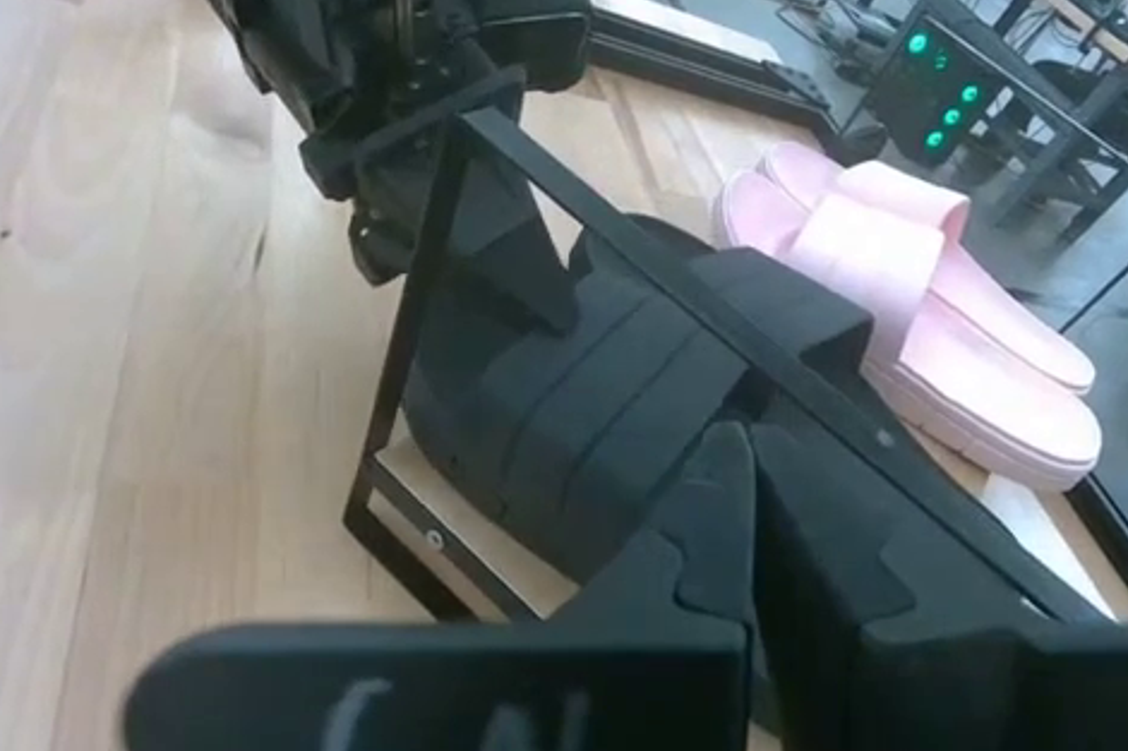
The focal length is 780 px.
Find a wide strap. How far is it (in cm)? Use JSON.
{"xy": [862, 248], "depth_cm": 40.4}
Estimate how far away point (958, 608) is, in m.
0.07
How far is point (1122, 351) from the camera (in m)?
3.06
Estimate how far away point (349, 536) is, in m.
0.28
